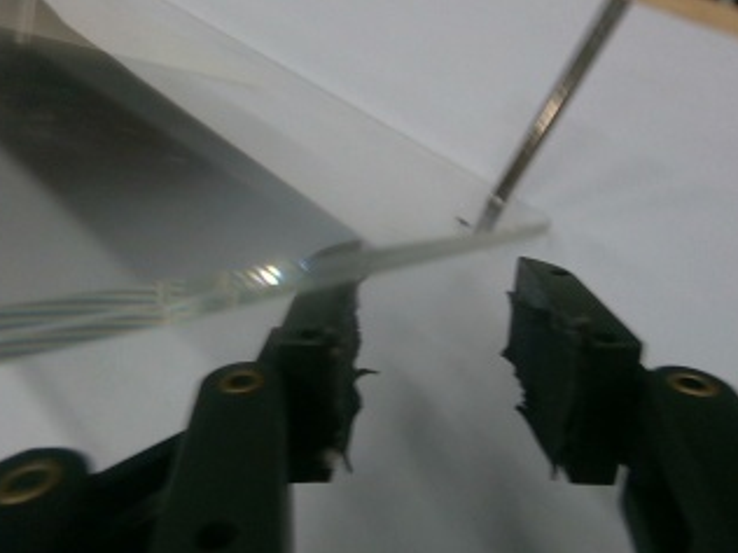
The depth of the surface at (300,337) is 7.6 centimetres.
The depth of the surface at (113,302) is 15.1 centimetres.
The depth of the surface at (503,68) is 22.2 centimetres.
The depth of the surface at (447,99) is 21.1 centimetres.
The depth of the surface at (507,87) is 21.5 centimetres.
